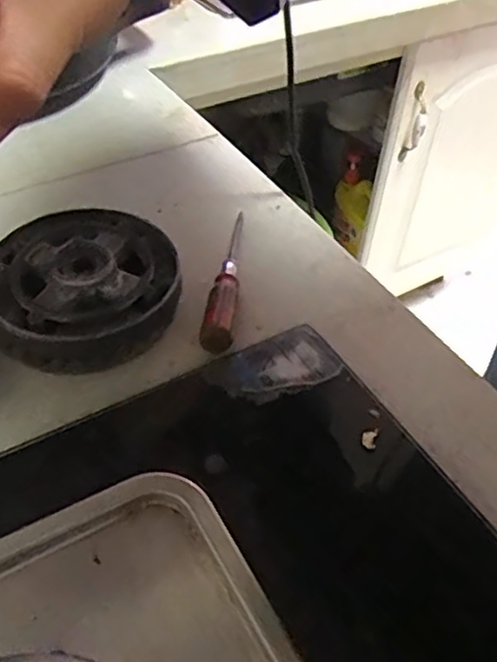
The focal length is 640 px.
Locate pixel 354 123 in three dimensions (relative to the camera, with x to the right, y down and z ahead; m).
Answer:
(0.220, -0.435, 1.322)

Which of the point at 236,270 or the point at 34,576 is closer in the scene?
the point at 34,576

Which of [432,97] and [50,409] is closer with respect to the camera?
[50,409]

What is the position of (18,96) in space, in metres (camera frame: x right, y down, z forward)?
(-0.070, -0.072, 0.189)

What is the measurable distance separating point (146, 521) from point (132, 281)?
6.02 inches

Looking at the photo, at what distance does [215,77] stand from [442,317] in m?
1.095

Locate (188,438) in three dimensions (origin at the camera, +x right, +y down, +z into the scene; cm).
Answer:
(-5.6, 9.6, 59.3)

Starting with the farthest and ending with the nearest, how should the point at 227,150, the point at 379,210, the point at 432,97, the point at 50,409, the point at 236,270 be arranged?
1. the point at 379,210
2. the point at 432,97
3. the point at 227,150
4. the point at 236,270
5. the point at 50,409

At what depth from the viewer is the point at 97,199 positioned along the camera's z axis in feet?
1.667

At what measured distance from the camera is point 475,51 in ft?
3.376

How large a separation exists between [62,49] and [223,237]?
0.305 meters

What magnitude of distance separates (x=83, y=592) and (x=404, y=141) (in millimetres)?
926

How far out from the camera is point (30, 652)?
291 millimetres

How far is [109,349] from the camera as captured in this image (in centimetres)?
39.8

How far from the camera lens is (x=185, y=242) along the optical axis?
49.0 cm

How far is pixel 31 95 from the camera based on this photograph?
19.1cm

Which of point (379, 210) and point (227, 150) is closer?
point (227, 150)

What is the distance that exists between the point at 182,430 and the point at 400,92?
0.680m

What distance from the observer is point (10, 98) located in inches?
7.42

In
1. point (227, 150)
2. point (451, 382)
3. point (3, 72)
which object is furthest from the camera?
point (227, 150)

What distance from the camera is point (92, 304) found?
0.396 metres

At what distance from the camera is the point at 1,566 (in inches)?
12.19

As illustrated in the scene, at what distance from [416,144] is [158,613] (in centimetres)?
92.8
